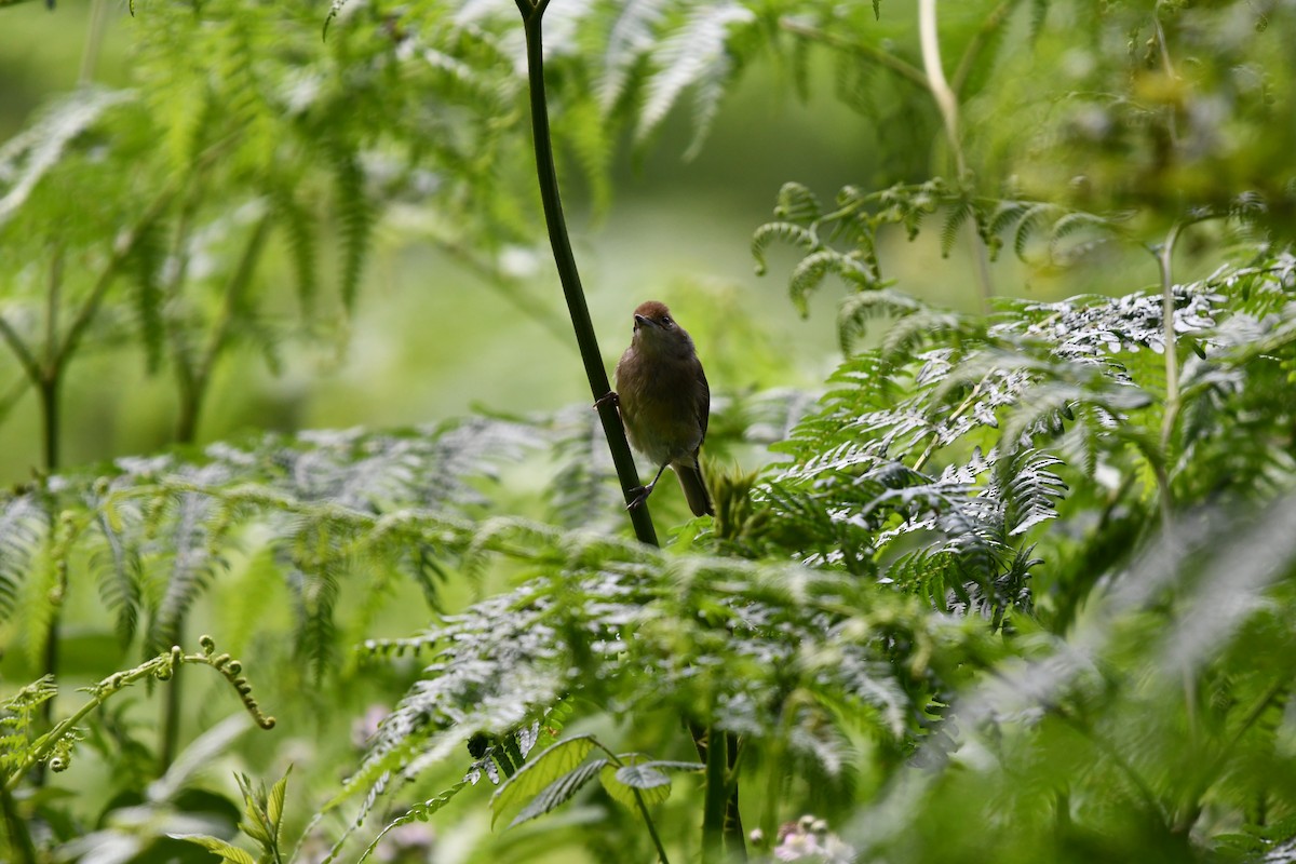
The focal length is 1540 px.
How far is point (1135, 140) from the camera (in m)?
0.752
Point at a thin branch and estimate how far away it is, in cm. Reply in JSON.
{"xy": [856, 51], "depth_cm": 107.0}
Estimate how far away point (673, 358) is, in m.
1.079
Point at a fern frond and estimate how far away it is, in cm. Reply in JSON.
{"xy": [351, 221], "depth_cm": 102.7}
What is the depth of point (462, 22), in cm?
100.5
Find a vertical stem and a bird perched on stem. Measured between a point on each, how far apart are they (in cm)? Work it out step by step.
Vertical stem: at (52, 460), depth ≈ 103.2 cm
Bird perched on stem: at (663, 402), depth ≈ 107.0 cm
Gap across the image ≈ 41.2 cm
Depth gap = 107.0 - 103.2 = 3.8 cm
Total distance = √(gap across the image² + depth gap²) = √(41.2² + 3.8²) = 41.4 cm
